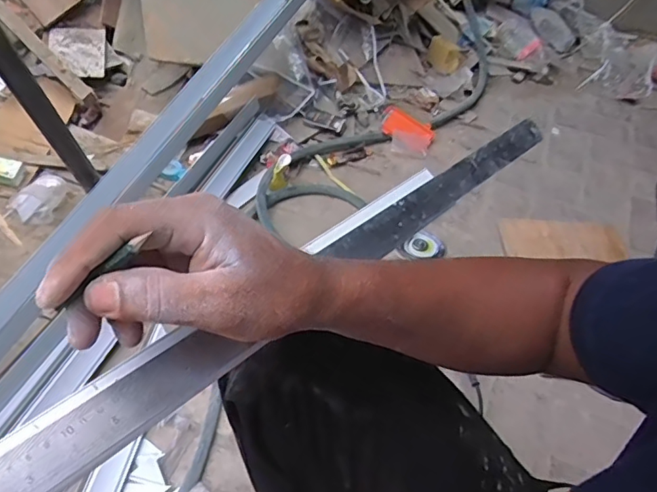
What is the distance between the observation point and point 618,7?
2066mm

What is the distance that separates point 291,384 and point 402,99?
1.27 meters

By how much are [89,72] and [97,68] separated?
2.5cm

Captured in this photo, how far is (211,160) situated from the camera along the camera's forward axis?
128.0 cm

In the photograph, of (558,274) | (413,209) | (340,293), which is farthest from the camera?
(413,209)

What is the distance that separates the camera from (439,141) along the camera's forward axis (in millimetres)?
1437

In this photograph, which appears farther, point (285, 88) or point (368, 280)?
point (285, 88)

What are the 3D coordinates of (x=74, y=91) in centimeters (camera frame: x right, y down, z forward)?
(-66.5, -40.4, 134.3)

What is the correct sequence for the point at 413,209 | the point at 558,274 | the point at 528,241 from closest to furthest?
1. the point at 558,274
2. the point at 413,209
3. the point at 528,241

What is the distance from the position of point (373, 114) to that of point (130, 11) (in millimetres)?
708

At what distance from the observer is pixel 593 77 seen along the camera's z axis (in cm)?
184.6

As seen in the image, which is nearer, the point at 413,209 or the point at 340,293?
the point at 340,293

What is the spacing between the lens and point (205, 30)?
149.2 centimetres

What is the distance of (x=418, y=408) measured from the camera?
43.7 cm

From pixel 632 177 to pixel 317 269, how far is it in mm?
1451

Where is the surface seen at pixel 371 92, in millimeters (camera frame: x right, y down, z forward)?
(116, -419, 1458)

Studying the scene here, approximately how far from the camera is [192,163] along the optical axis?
1260 mm

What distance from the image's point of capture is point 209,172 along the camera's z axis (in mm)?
1281

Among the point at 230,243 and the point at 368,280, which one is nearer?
the point at 230,243

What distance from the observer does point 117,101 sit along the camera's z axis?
141.2cm

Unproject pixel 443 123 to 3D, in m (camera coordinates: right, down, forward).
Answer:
(0.310, -0.331, 1.459)

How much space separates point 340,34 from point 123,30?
1.974 feet

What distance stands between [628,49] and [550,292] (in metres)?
1.97
